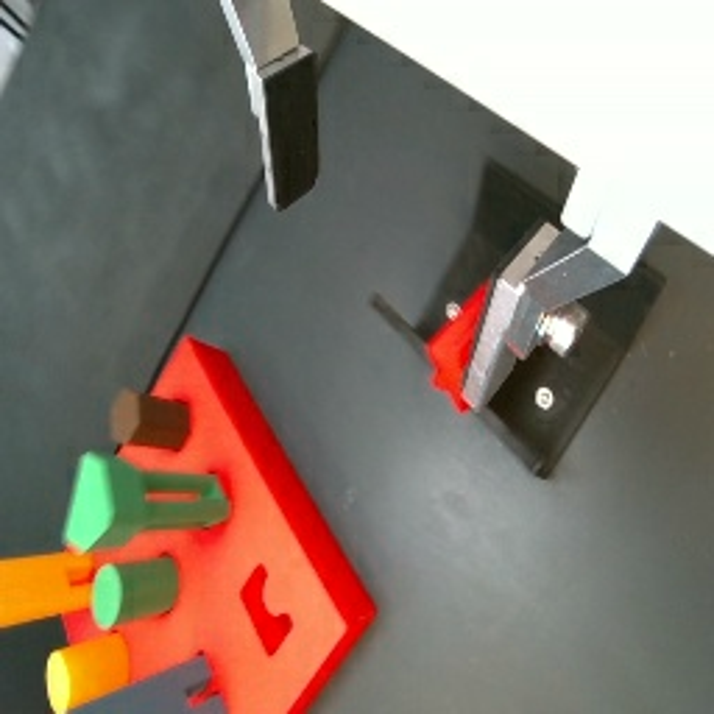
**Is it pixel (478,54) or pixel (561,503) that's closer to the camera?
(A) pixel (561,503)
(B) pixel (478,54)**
B

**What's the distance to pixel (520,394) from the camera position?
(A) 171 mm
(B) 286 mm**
B

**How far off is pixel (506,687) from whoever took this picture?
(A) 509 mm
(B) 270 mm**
B

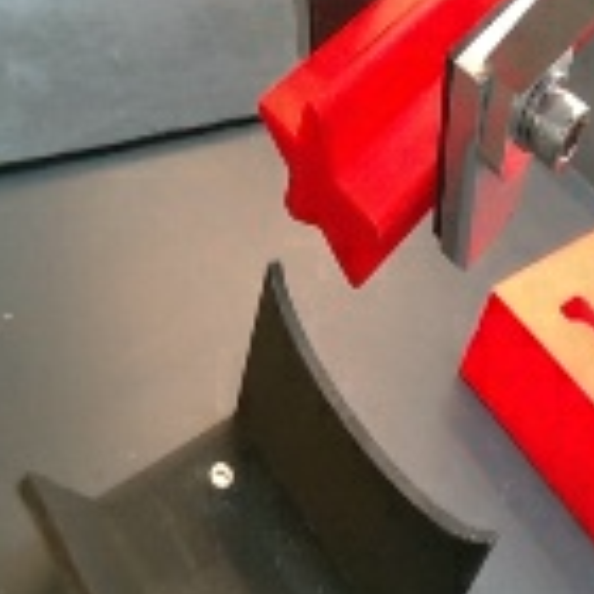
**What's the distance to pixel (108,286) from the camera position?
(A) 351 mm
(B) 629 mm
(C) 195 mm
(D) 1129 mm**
A

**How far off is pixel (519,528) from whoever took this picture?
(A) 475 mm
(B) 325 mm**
B

